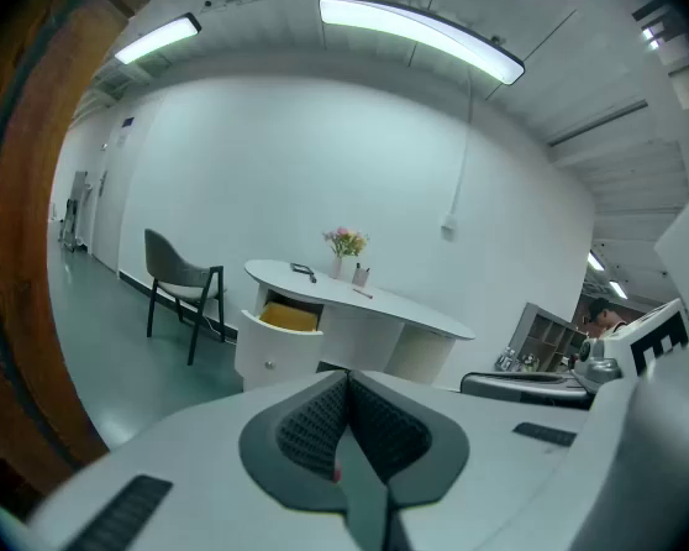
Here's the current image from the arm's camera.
Estimate how far from the lens pixel x=403, y=163 is.
1: 299mm 2: 595mm 3: 2363mm 4: 1186mm
4: 1186mm
How distant is pixel x=403, y=163 from pixel x=498, y=295?
1: 721mm 2: 1291mm 3: 4131mm 4: 2309mm
2: 1291mm
I want to know how far pixel x=498, y=295 is from the camera.
1: 1281mm 2: 2468mm 3: 4756mm
1: 1281mm
Identify whichever of pixel x=225, y=200 and pixel x=266, y=341 lies farther from the camera.
1: pixel x=225, y=200 2: pixel x=266, y=341
1: pixel x=225, y=200
Estimate the camera's range to pixel x=348, y=140.
1: 1169mm 2: 584mm
1: 1169mm
How far back from the lens is pixel x=485, y=147?
1: 4923mm 2: 2381mm 3: 1151mm
3: 1151mm
Give me the depth of pixel x=334, y=218.
1: 701mm 2: 1238mm
2: 1238mm
